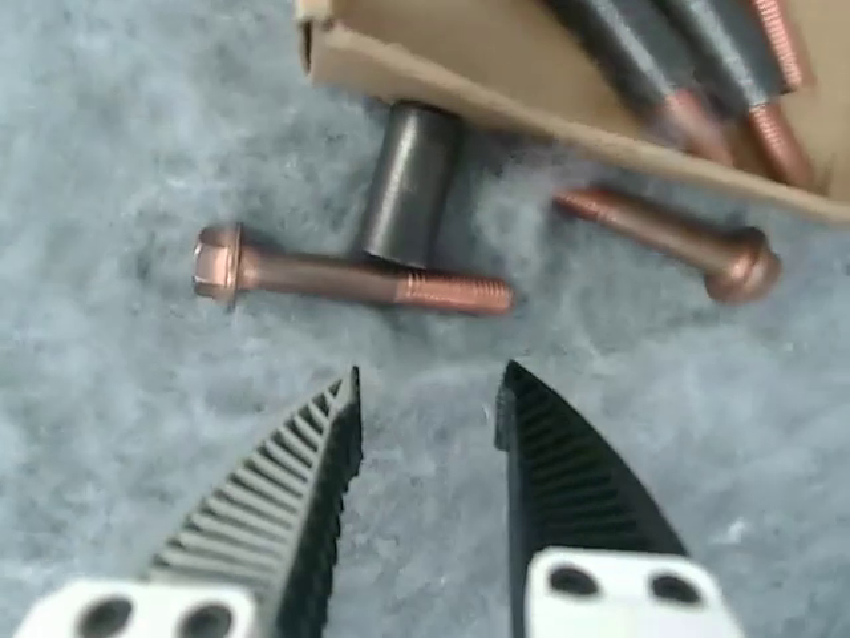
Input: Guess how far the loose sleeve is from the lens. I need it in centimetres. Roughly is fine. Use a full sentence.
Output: Looking through the camera, the loose sleeve is about 13 cm away.
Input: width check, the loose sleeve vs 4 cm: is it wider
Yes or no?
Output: No.
